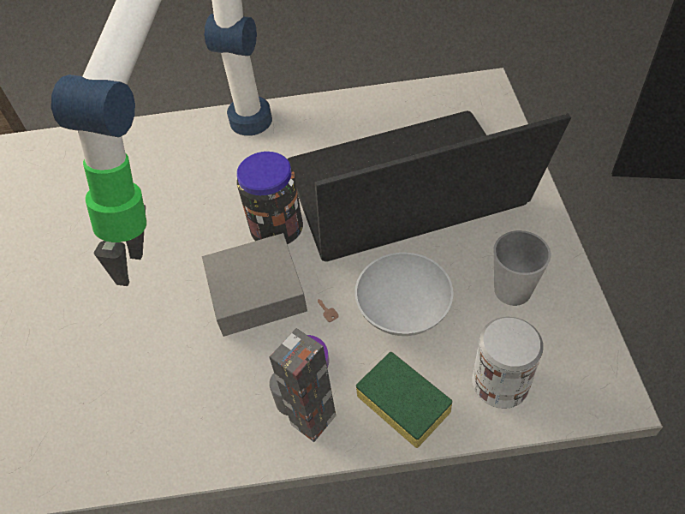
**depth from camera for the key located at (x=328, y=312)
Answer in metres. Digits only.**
0.946

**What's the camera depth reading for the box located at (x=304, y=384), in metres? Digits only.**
0.716

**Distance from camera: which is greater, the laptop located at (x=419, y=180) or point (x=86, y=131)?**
laptop located at (x=419, y=180)

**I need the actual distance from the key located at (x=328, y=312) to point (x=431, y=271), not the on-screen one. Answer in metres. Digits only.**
0.160

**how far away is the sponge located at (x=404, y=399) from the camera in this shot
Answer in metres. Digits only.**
0.824

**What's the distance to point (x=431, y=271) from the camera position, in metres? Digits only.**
0.949

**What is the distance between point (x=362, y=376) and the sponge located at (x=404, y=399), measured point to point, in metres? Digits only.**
0.081

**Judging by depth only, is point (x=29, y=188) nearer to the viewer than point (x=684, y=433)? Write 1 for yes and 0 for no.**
1

